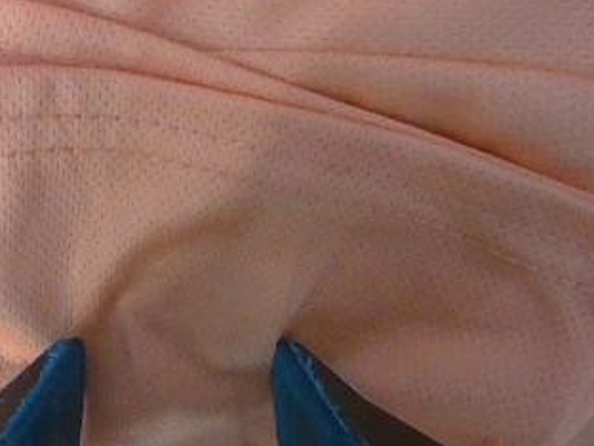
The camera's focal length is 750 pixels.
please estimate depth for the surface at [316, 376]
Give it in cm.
~12.1 centimeters
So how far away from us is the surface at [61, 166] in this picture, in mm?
~134 millimeters
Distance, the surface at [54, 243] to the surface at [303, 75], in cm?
~5.6 centimeters
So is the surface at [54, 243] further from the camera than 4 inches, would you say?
Yes
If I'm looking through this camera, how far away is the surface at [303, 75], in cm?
~13.7 centimeters
